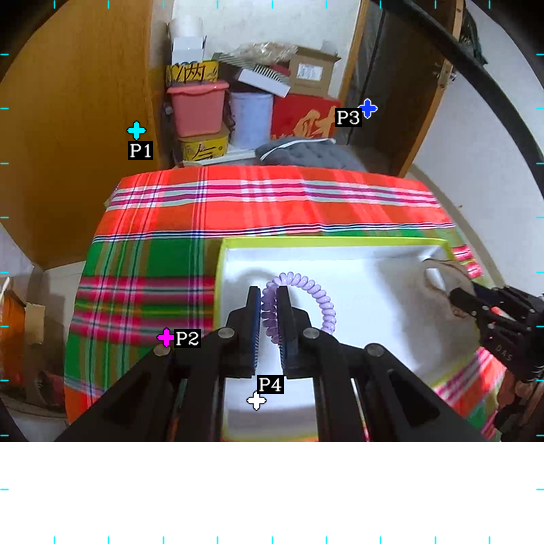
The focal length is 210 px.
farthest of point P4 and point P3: point P3
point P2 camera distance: 13.8 cm
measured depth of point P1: 39.6 cm
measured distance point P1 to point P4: 57.8 cm
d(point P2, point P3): 196.4 cm
